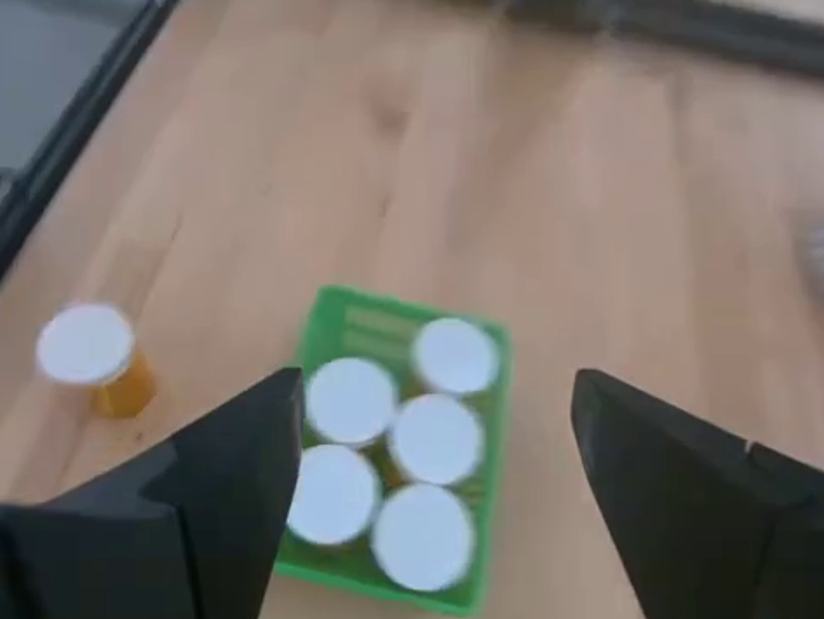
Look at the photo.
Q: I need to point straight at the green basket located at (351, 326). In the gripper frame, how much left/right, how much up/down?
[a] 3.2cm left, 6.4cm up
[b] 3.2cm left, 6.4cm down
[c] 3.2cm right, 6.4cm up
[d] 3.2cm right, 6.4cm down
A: b
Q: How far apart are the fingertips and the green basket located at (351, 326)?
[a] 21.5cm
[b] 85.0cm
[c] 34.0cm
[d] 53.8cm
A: a
